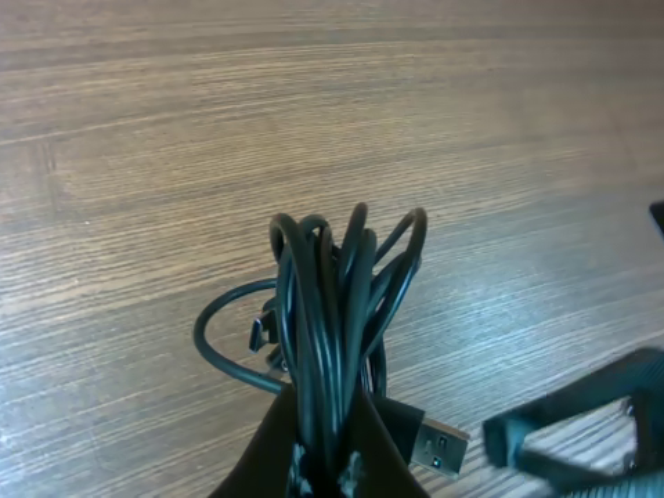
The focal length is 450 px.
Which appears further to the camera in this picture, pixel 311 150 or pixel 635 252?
pixel 635 252

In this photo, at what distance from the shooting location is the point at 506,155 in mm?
349

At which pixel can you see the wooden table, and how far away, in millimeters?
(90, 166), 251 millimeters

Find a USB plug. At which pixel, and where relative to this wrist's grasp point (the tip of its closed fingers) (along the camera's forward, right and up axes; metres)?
(441, 446), offset (0.029, 0.033, -0.021)

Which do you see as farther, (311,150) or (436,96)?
(436,96)

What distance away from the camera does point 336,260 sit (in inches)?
3.81

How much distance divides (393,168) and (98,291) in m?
0.200

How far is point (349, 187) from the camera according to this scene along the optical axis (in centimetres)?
29.7

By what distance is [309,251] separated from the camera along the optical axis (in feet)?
0.306

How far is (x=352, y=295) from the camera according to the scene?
9.1 cm

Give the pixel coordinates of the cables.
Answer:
[332, 305]

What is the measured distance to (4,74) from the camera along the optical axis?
0.252 m

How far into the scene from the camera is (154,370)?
0.229 metres

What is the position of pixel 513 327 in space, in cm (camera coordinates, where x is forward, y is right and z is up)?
(30.2, 12.2, -5.3)

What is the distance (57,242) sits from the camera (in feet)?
0.767

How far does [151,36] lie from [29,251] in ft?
0.513

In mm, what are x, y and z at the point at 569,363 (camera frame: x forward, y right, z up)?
(307, 162, -78)

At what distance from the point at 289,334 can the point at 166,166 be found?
0.206m

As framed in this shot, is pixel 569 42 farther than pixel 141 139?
Yes
